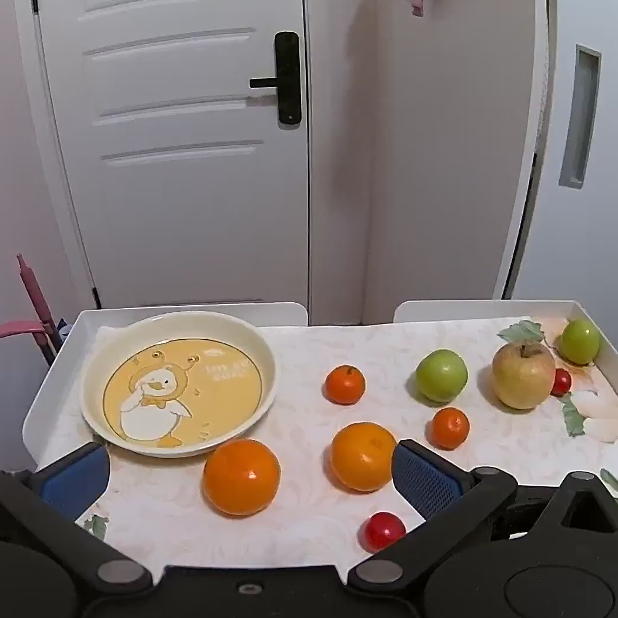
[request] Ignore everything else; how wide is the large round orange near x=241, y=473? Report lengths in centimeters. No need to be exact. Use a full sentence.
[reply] The real width of the large round orange near x=241, y=473 is roughly 6 centimeters.
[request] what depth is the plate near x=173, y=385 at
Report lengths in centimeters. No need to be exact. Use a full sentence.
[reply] Measured from the camera, the plate near x=173, y=385 is 45 centimeters away.
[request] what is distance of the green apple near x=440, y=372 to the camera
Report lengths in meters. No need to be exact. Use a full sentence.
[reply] The green apple near x=440, y=372 lies at roughly 0.39 meters from the camera.
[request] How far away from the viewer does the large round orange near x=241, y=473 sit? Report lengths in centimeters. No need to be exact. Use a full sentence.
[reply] In camera coordinates, the large round orange near x=241, y=473 has a depth of 32 centimeters.
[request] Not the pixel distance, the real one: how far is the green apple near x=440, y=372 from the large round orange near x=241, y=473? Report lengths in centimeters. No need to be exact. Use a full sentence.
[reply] The straight-line distance between the green apple near x=440, y=372 and the large round orange near x=241, y=473 is 21 centimeters.
